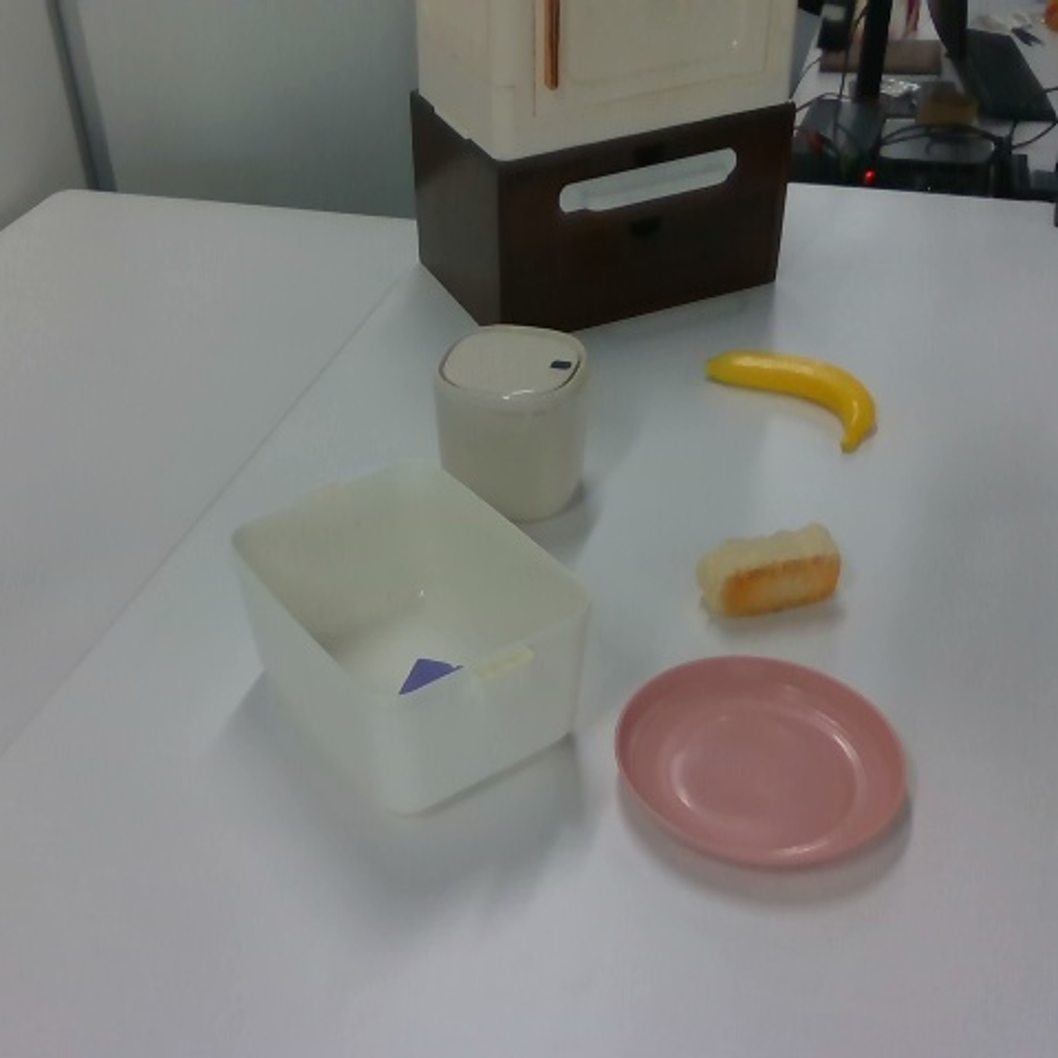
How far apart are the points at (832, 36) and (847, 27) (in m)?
0.013
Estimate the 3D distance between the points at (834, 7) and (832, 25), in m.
0.013
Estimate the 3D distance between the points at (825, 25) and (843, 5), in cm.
2.0
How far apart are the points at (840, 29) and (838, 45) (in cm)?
1.2
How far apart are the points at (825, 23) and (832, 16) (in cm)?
0.6
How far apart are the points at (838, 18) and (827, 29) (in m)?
0.012
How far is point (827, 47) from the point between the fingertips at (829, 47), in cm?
0.7
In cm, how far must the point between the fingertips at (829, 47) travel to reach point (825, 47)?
0.8
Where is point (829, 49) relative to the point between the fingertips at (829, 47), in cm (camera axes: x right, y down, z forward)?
-0.2, 0.4, -0.6
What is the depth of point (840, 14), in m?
1.028
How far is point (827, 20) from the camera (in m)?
1.036
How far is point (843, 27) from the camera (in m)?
1.039
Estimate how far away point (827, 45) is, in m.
1.047
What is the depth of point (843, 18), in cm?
103.4
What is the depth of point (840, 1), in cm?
101.4
